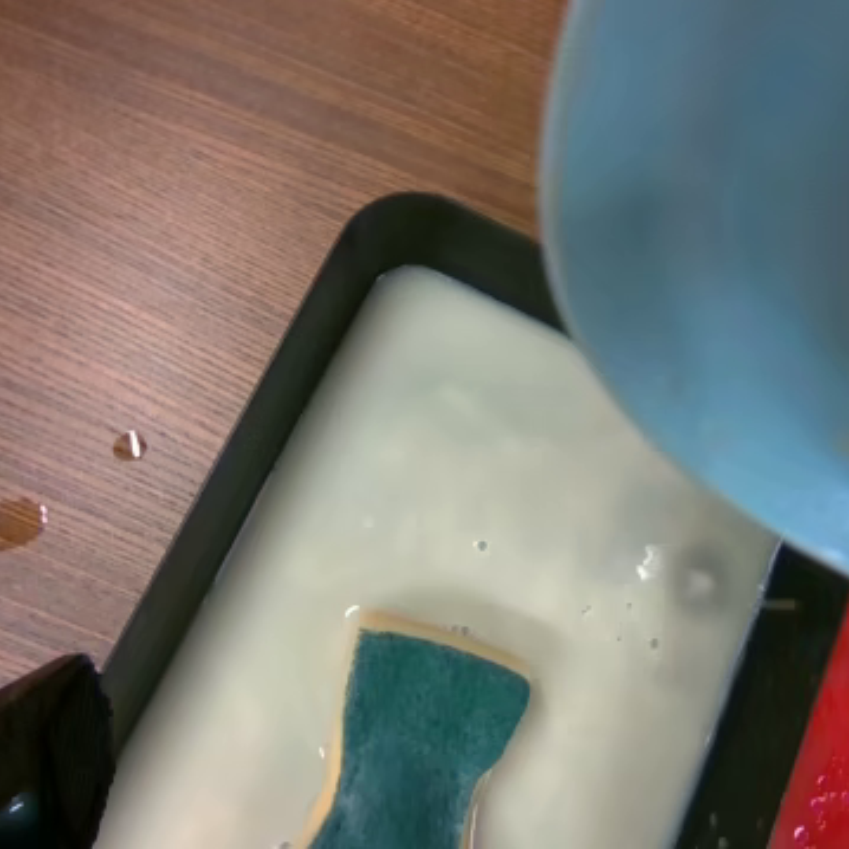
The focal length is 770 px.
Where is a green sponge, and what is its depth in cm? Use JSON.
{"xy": [422, 743], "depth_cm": 24.3}
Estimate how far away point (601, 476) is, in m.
0.268
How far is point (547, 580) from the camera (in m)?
0.258
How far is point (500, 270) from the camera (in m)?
0.259
